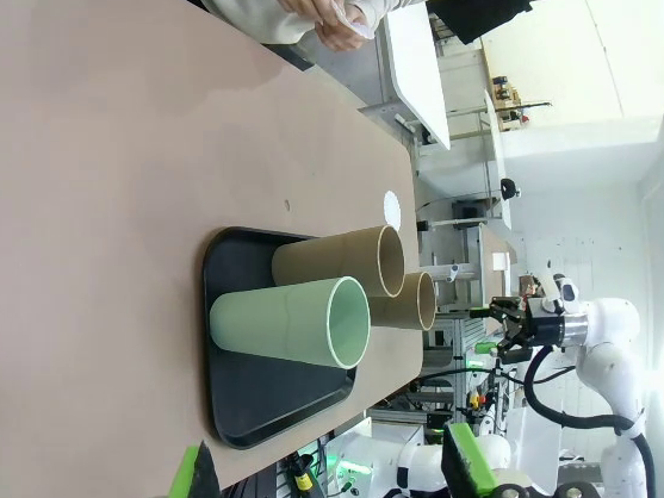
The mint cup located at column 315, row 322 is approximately 72 mm in width.
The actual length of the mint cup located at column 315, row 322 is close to 170 mm.
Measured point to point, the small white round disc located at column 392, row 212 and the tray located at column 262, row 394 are 567 mm apart.
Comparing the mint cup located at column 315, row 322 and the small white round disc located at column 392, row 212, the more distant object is the small white round disc.
